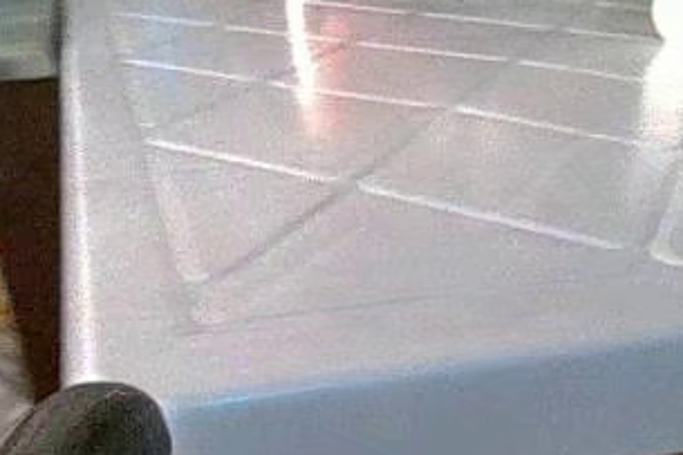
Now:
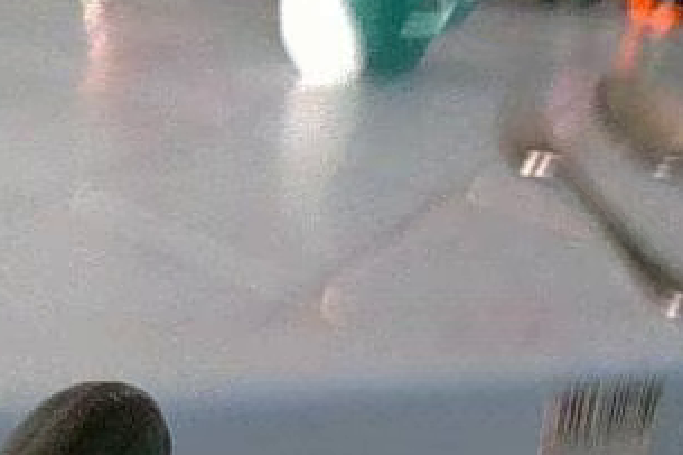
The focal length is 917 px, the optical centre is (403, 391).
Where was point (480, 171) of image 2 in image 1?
out of view
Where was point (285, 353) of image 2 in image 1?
out of view
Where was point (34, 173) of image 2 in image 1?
[632, 146]
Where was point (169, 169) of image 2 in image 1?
out of view
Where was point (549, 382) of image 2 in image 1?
out of view
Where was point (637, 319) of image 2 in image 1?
out of view
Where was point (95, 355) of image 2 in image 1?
out of view
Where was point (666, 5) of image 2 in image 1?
out of view
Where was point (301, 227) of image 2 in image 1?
out of view
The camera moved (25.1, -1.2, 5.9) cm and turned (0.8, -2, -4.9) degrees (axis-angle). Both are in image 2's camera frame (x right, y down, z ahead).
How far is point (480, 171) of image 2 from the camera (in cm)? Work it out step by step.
Match in image 1: out of view, so can't triangulate
Estimated depth ≈ 36.2 cm
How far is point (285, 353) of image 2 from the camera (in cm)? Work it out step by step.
Match in image 1: out of view, so can't triangulate
Estimated depth ≈ 23.2 cm
